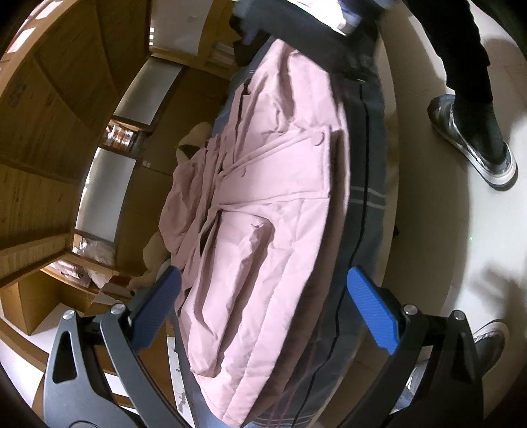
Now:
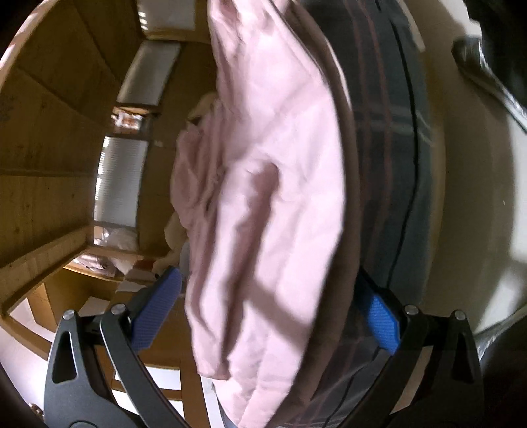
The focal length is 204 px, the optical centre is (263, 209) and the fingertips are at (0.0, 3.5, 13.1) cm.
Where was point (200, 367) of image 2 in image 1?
[193, 364]
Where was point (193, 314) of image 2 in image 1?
[196, 318]
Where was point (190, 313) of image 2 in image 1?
[193, 317]
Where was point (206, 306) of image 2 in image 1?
[211, 312]
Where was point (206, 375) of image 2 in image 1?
[199, 372]
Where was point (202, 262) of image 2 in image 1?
[201, 280]
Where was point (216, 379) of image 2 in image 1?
[207, 378]
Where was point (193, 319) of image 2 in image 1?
[196, 322]
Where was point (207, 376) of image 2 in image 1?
[199, 372]
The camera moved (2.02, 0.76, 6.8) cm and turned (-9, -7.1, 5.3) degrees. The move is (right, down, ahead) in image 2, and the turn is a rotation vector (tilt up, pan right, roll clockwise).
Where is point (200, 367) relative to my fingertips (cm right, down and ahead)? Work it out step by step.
Same point in image 1: (193, 364)
Lens distortion: too large to triangulate
Depth by eye: about 14.0 cm
Right of the camera: about -5.9 cm
Down from the camera: about 14.7 cm
Offset = (right, down, depth) - fingertips = (-5.9, 14.7, 14.0) - (0.0, 3.5, 13.1) = (-5.9, 11.2, 0.9) cm
Between the fingers? no
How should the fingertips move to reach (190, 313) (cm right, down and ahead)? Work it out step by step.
Same point in image 1: (193, 317)
Lens distortion: large, but it mostly cancels out here
Without the rotation = (193, 317) rotated by (9, 7.1, -5.3) degrees = (232, 281)
Disparity in x = 232 - 190 = 42 px
Pixels from centre = 232 - 263 = -31 px
Depth = (focal length * move right - pixels from centre * move ahead) / disparity = (204 * 2.02 - (-31) * 6.8) / 42 = (412.08 - (-210.8)) / 42 = 622.88 / 42 = 14.8 cm
Right of the camera: about -6.2 cm
Down from the camera: about 8.8 cm
Offset = (right, down, depth) - fingertips = (-6.2, 8.8, 14.8) - (0.0, 3.5, 13.1) = (-6.2, 5.3, 1.7) cm
Between the fingers? no
